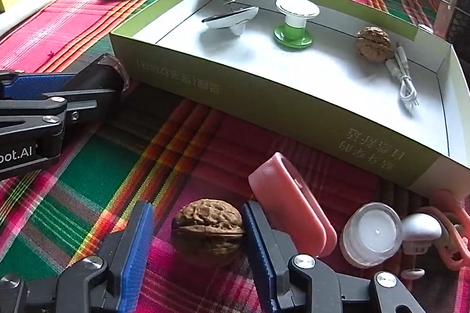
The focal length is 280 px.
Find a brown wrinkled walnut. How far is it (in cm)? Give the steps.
Position in the image: (208, 230)
Opposite edges: (171, 228), (243, 237)
Span in pixels = √((243 - 171)² + (237 - 228)²) = 73 px
Physical span ≈ 2.8 cm
Depth = focal length · physical span / span in pixels = 280 · 2.8 / 73 = 10.7 cm
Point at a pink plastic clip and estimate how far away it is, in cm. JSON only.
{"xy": [284, 195], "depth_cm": 10.9}
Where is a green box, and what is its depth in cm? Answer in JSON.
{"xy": [185, 56], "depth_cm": 15.0}
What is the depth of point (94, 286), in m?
0.07
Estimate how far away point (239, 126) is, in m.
0.16
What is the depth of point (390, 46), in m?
0.18
